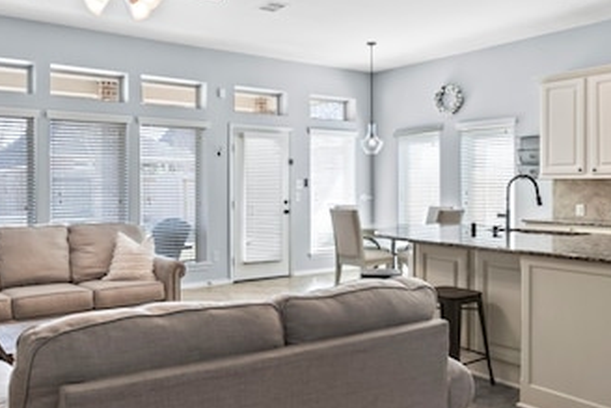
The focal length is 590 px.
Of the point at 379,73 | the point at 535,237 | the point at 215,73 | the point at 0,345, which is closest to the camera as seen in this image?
the point at 0,345

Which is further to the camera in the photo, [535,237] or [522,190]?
[522,190]

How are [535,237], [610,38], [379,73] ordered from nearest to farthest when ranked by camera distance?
[535,237] < [610,38] < [379,73]

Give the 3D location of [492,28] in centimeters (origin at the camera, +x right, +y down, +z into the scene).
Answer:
(202, -191, 649)

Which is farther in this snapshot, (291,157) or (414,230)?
(291,157)

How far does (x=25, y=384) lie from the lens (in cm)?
136

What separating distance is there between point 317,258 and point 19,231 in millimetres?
4362

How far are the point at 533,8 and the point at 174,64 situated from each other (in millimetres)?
3856

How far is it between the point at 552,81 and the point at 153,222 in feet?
14.8

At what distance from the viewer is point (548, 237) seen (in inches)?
151

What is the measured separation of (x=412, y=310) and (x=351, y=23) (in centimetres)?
480

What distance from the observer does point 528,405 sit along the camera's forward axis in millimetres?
3324

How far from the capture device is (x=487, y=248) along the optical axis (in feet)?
11.0

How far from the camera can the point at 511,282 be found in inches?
145

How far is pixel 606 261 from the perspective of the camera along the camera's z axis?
9.46ft

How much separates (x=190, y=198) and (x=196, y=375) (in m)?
5.71

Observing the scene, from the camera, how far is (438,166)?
7.79m

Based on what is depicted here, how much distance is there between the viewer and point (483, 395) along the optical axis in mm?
3548

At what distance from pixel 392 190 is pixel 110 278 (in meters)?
4.78

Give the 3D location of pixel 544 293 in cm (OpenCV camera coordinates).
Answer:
(125, 46, 321)

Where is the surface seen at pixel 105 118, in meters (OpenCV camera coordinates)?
(-2.16, -0.93, 6.25)

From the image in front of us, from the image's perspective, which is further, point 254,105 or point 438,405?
point 254,105

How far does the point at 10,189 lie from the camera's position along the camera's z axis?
19.2 feet
